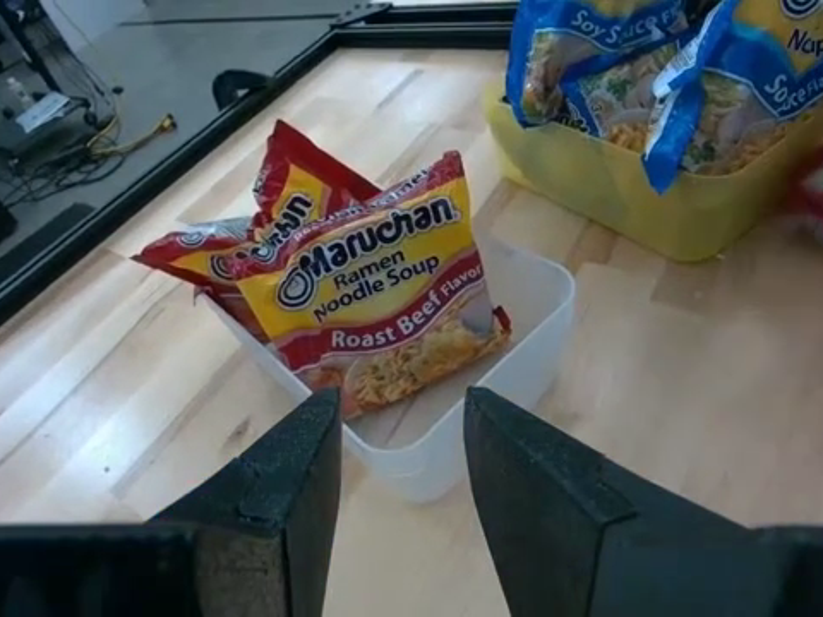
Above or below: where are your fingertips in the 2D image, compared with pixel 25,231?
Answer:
Below.
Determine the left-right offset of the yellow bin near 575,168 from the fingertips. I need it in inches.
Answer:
Right by 5.1 in.
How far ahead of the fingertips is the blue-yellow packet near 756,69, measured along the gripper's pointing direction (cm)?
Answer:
19.2 cm.
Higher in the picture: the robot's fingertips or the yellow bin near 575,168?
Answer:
The yellow bin near 575,168.
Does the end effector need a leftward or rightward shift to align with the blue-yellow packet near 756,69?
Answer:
Right.
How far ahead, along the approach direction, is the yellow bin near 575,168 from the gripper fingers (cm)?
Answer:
26.5 cm.
